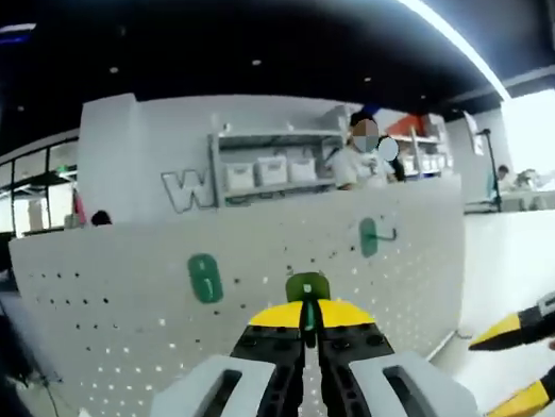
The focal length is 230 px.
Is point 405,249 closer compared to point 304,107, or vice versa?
point 405,249

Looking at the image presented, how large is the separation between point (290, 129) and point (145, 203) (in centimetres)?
184.4

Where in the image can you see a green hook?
(307, 288)

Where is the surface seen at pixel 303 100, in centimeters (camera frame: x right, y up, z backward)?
(33.6, 150.8, -289.8)

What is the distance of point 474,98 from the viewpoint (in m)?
2.805

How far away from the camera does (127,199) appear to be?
2.142m

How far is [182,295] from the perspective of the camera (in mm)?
174

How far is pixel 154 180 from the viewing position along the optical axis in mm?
2298

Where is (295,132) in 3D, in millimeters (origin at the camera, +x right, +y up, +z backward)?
(176, 806, -2303)

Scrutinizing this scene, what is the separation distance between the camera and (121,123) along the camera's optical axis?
82.25 inches

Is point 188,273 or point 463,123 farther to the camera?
point 463,123

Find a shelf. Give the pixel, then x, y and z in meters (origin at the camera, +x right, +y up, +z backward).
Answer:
(270,190), at (-0.067, 0.167, -2.166)

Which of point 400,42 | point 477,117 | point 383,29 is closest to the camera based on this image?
point 383,29

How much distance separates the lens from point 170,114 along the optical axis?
92.03 inches

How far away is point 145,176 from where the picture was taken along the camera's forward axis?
2249 millimetres

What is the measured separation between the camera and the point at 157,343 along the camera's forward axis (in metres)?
0.162

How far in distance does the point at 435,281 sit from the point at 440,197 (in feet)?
0.480

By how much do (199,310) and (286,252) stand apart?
0.098 m

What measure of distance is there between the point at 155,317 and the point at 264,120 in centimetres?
282.1

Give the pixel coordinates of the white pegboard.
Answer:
(121, 307)
